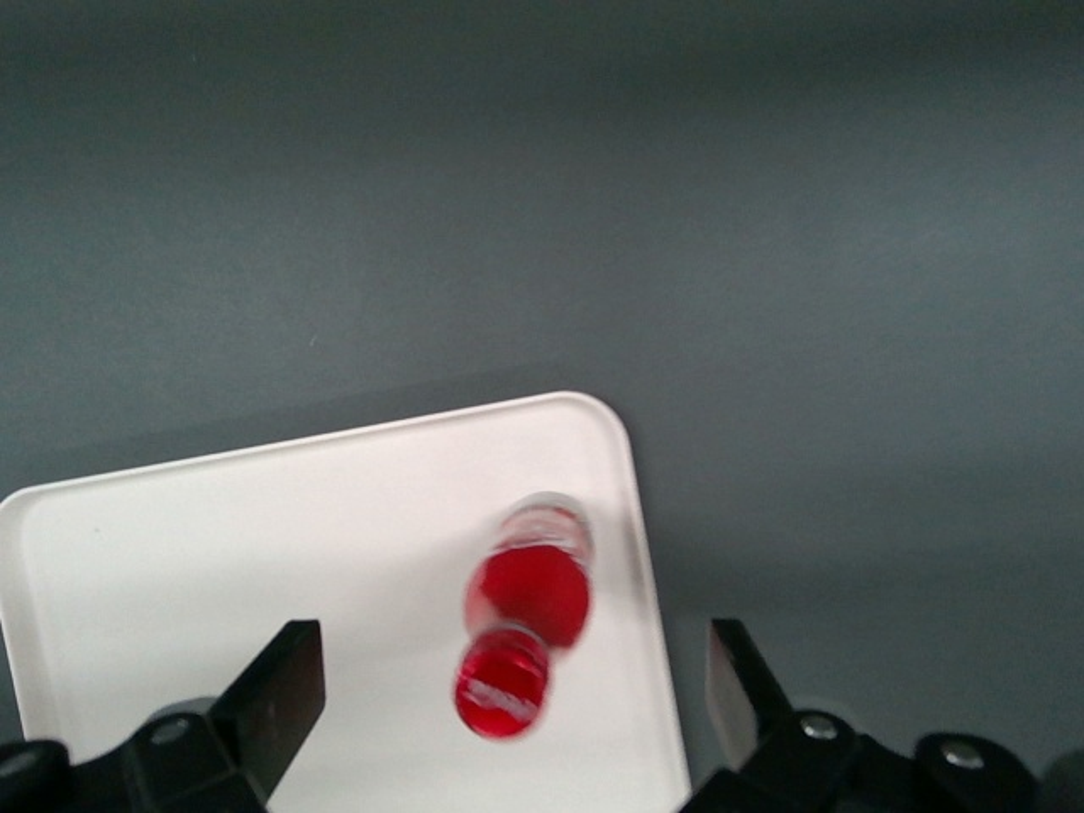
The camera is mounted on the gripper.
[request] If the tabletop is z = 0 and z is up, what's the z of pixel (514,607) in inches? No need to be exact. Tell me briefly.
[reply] It's 5 in up.
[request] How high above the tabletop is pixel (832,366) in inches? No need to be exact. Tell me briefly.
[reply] Its height is 0 in.
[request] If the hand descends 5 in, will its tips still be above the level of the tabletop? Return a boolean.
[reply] True
